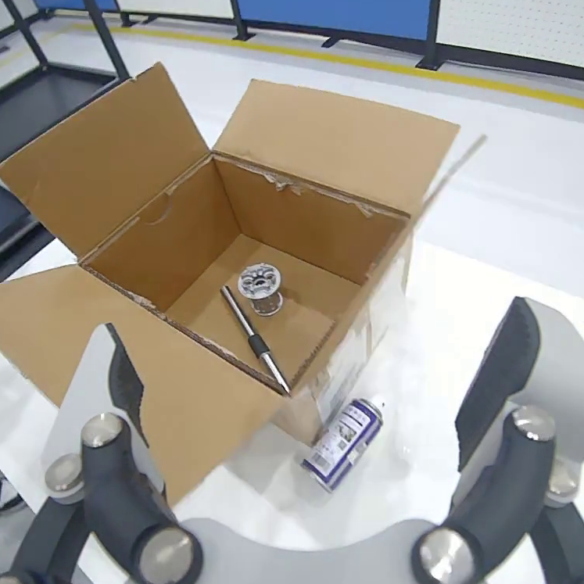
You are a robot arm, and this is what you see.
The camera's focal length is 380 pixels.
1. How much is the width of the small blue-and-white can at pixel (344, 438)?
4.3 cm.
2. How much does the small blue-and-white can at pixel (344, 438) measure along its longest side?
9.5 cm.
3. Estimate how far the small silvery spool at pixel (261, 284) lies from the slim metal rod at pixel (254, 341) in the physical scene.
7.5 cm.
